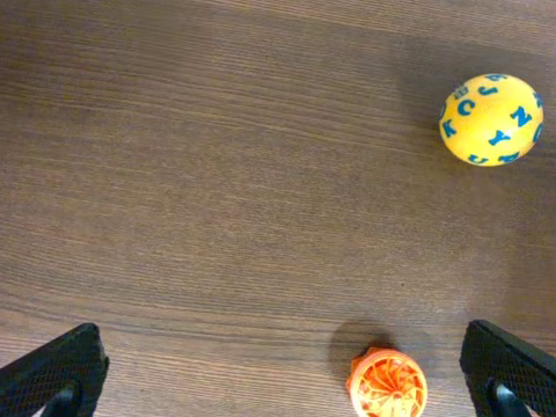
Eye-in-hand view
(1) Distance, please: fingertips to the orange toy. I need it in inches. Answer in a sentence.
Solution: From the fingertips, the distance to the orange toy comes to 7.3 in.
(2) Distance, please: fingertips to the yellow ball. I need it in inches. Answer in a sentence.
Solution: From the fingertips, the distance to the yellow ball comes to 8.7 in.
